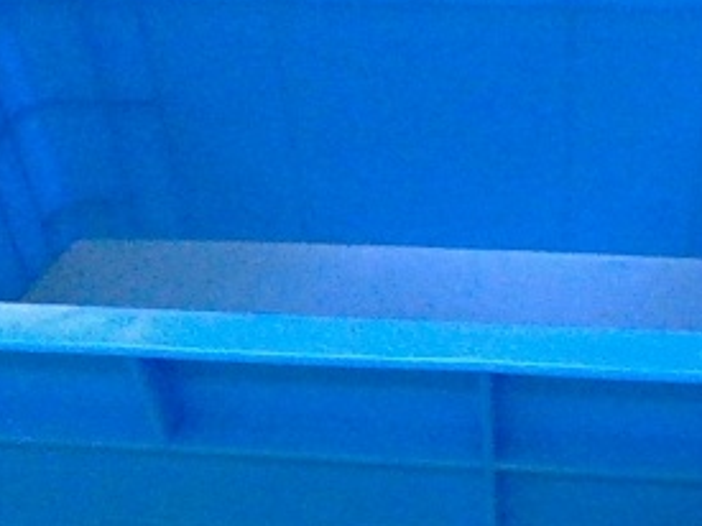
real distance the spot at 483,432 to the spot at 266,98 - 0.348 m
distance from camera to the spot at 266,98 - 0.519 m
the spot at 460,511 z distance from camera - 0.212 m
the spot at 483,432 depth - 0.195 m
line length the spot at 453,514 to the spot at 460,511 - 0.002 m
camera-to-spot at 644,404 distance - 0.185 m
